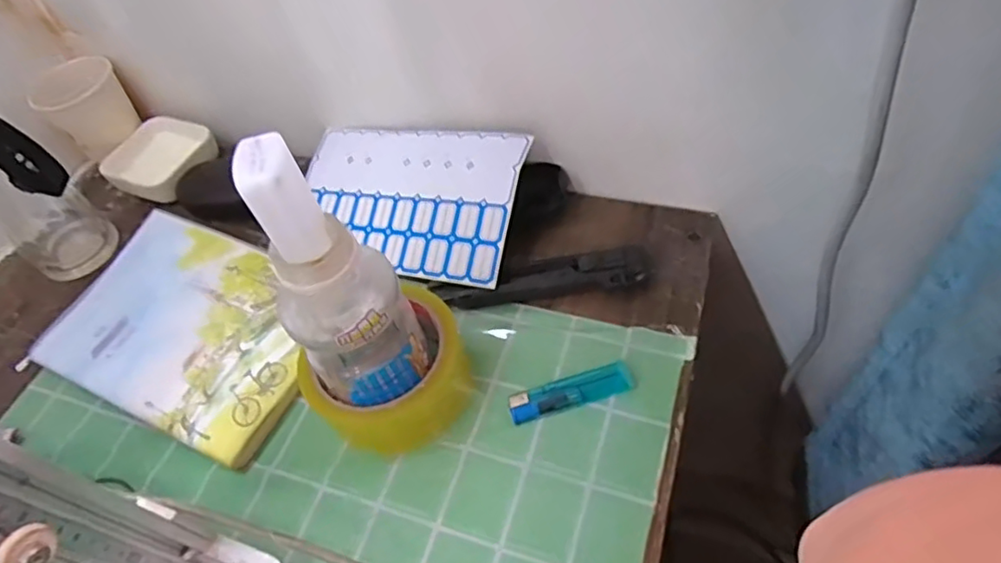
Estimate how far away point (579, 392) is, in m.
0.38
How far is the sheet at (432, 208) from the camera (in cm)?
47.4
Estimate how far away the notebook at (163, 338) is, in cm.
44.0
